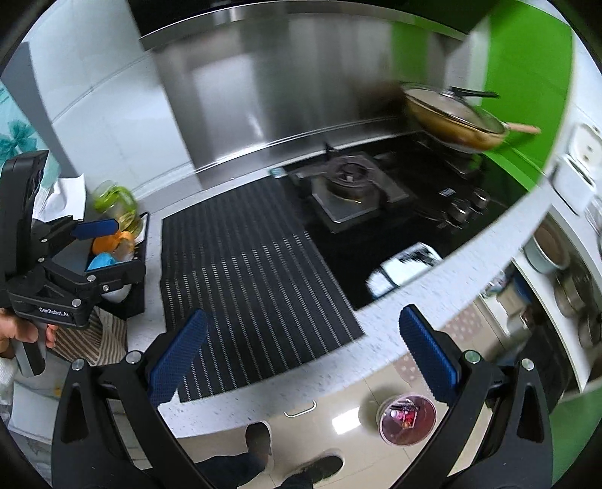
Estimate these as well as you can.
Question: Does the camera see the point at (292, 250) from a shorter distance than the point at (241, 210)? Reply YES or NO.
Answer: YES

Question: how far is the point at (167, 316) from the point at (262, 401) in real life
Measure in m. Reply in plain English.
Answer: The distance from the point at (262, 401) to the point at (167, 316) is 0.222 meters.

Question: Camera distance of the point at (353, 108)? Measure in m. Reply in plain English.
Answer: The camera is separated from the point at (353, 108) by 0.568 meters.

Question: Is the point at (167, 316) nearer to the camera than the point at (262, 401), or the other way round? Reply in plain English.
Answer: Of the point at (262, 401) and the point at (167, 316), the shallower in depth is the point at (262, 401).

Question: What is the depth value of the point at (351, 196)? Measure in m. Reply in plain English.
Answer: Along the camera's viewing axis, the point at (351, 196) is 0.460 meters out.

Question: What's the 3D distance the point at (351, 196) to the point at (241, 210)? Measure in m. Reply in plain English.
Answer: The segment joining the point at (351, 196) and the point at (241, 210) has a length of 0.239 meters.

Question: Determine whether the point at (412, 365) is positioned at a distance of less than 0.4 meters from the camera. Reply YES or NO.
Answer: NO

